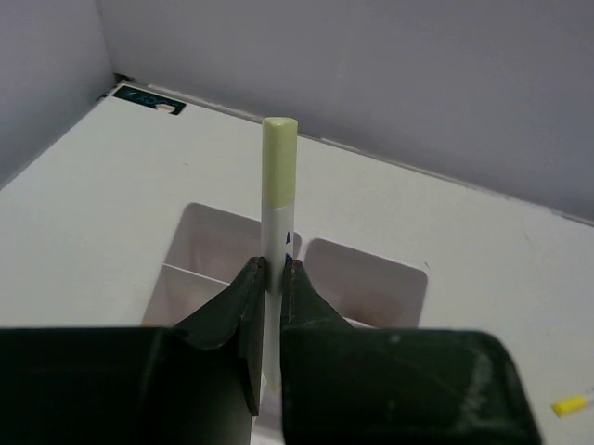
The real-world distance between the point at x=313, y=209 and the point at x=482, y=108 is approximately 0.267 meters.
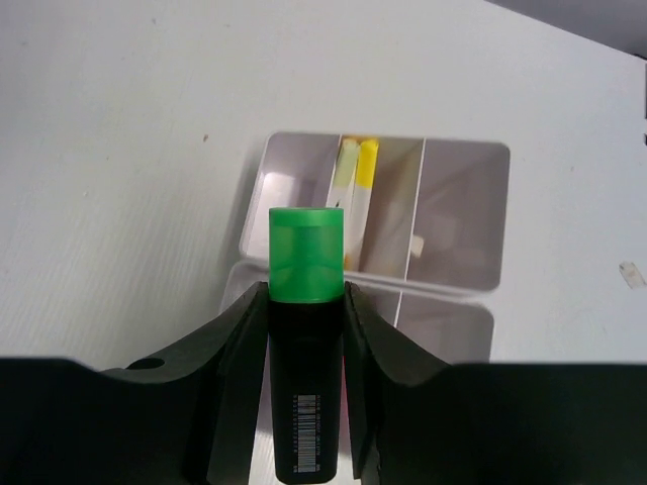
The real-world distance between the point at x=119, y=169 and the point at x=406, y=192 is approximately 0.230 meters.
